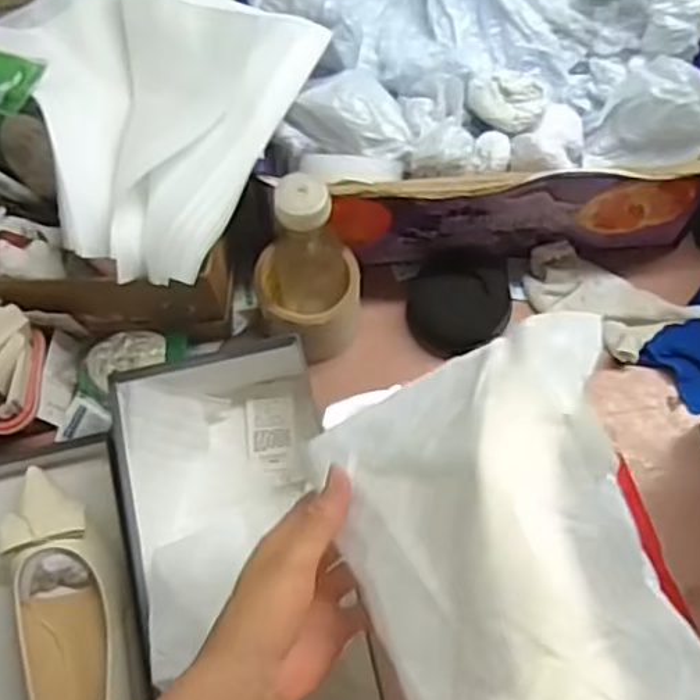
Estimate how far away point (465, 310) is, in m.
0.684
